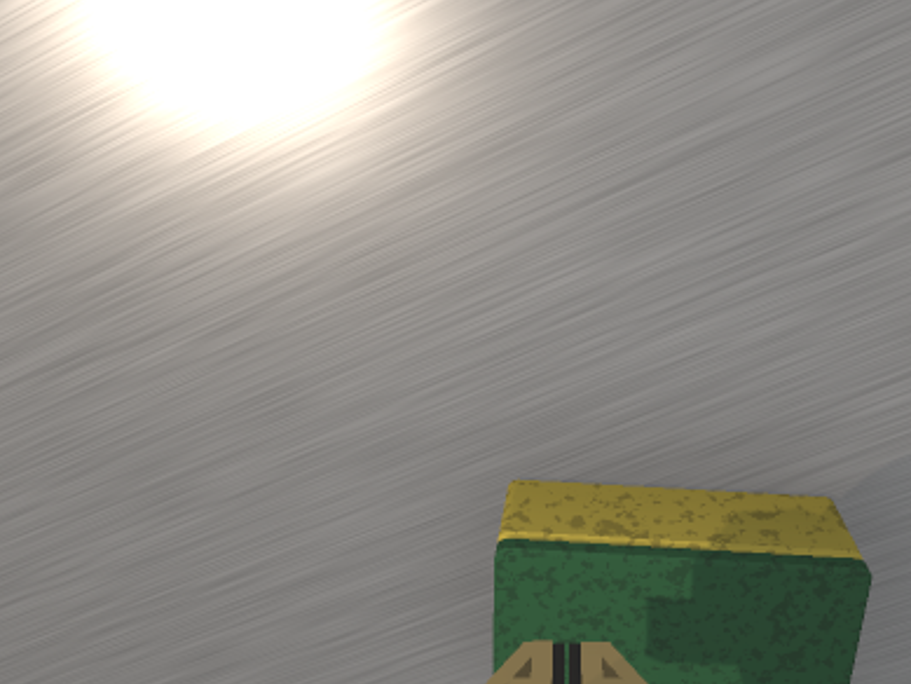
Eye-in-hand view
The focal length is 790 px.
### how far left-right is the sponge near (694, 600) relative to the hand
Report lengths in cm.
About 3 centimetres to the right, I think.

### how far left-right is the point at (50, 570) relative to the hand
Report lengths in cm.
About 16 centimetres to the left, I think.

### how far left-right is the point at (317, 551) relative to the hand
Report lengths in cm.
About 8 centimetres to the left, I think.

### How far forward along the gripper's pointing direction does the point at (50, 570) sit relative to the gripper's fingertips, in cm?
Still 10 centimetres.

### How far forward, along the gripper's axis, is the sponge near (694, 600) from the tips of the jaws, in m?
Looks like 0.06 metres.

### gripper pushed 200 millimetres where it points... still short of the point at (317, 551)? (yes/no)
no

